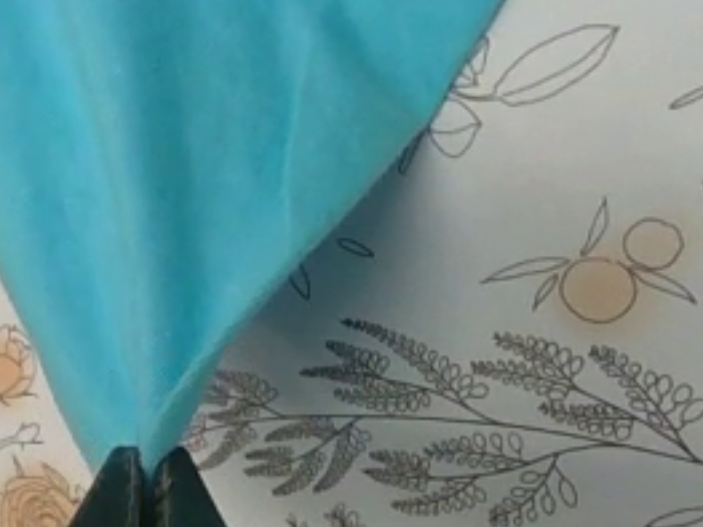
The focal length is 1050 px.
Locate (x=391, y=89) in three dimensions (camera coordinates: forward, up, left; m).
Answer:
(0.185, 0.029, -0.006)

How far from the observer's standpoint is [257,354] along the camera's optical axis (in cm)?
20.7

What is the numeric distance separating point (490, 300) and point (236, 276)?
0.04 metres

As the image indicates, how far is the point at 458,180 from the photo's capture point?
186 millimetres

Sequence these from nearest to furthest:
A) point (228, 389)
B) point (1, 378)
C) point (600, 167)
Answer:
1. point (600, 167)
2. point (228, 389)
3. point (1, 378)

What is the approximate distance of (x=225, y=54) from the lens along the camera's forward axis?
186 mm

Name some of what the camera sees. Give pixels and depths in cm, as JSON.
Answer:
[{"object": "pinched teal fabric", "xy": [188, 4], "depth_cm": 18.6}]

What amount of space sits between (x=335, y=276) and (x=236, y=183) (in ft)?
0.09

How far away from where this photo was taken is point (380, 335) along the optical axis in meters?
0.20

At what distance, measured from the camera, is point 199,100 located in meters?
0.18

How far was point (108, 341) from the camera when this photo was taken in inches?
7.07

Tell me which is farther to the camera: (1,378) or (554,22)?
(1,378)

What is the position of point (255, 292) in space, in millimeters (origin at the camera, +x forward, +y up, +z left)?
(182, -5, 17)

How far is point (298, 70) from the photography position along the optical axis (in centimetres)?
18.6

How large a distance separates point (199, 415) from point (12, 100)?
74mm

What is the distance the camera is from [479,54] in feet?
0.60

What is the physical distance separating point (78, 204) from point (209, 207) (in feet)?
0.08

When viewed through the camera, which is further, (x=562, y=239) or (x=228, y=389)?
(x=228, y=389)
